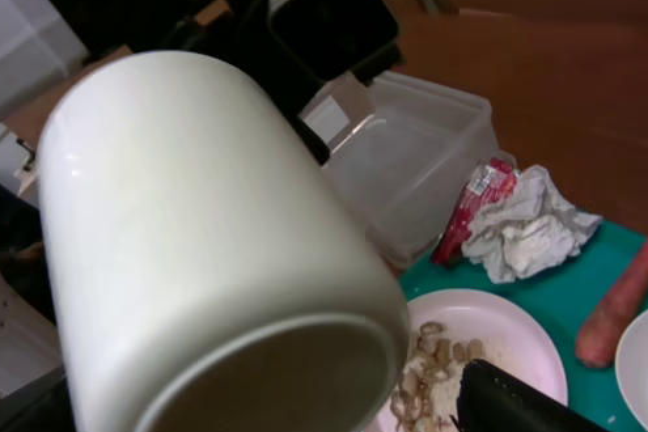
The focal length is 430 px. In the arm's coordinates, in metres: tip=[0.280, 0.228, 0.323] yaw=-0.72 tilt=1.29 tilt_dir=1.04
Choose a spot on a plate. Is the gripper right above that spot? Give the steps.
Plate: at (478, 313)
Spot straight below the gripper: (276, 380)
Offset right in the picture ≈ 0.019 m
Offset up in the picture ≈ 0.189 m
Picture right, in the arm's axes = (cos(yaw), sin(yaw)) = (cos(-0.72), sin(-0.72)) = (0.752, -0.659)
Picture up, in the arm's axes = (-sin(yaw), cos(yaw)) = (0.659, 0.752)
Move = offset right × picture right + offset up × picture up = 0.019 × (0.752, -0.659) + 0.189 × (0.659, 0.752) = (0.139, 0.130) m
Goal = tip + move = (0.280, 0.228) + (0.139, 0.130) = (0.419, 0.358) m
Distance to move = √(0.139² + 0.130²) = 0.190 m
Lined up (within 0.02 m)? 0.190 ≥ 0.02, so no
